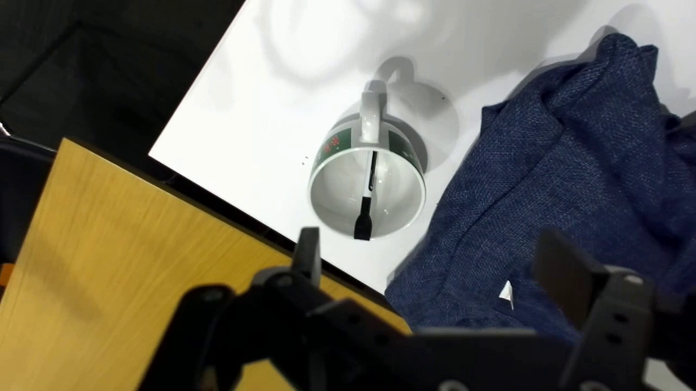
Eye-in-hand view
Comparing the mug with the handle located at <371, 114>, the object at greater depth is the mug.
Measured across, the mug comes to 0.12 metres.
